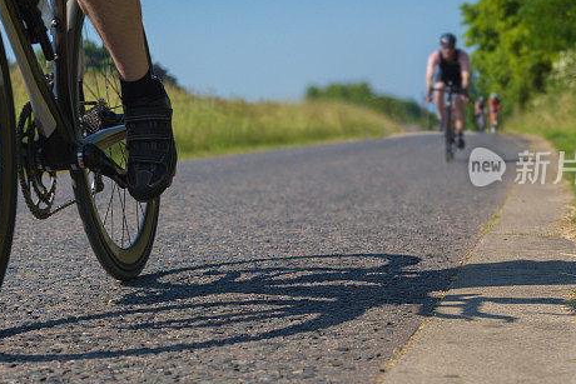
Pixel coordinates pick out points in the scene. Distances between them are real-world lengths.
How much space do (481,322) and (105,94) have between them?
1.57 m

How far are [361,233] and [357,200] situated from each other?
1752 mm

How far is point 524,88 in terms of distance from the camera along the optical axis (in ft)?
141

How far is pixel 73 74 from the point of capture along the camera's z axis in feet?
10.3

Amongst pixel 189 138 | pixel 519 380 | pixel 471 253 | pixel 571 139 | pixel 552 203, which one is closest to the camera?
pixel 519 380

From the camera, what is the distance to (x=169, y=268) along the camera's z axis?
3.63 m

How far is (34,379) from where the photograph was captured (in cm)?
209

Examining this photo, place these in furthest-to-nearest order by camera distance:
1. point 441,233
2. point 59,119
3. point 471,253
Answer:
point 441,233 > point 471,253 > point 59,119

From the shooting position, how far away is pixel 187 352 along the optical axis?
2337 millimetres

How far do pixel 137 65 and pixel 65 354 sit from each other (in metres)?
1.05

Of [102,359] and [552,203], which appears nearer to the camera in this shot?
[102,359]

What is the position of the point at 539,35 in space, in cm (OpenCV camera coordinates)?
(552, -345, 2044)

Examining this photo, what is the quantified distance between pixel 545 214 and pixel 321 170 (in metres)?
5.05

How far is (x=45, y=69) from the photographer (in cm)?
300

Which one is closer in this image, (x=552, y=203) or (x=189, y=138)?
(x=552, y=203)

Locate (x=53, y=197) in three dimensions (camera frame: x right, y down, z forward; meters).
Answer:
(-0.74, 0.02, 2.88)

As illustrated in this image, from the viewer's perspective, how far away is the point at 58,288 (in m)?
3.17

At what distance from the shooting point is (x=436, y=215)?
539 cm

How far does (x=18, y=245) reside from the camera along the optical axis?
13.8 ft

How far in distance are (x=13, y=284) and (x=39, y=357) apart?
1035 millimetres

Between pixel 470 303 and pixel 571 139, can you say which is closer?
pixel 470 303

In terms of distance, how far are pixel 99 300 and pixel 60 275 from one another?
50 centimetres

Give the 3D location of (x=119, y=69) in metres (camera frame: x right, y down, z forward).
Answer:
(-0.55, -0.40, 2.96)
